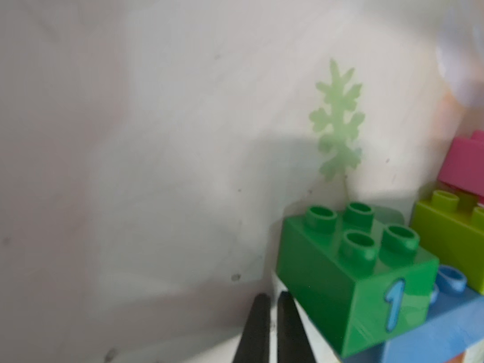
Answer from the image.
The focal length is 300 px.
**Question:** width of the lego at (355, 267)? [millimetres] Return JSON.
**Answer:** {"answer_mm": 37}

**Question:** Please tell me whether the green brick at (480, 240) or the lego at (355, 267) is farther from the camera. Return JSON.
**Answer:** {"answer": "green brick"}

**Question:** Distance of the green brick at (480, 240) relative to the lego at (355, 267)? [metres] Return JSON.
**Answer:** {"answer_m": 0.060}

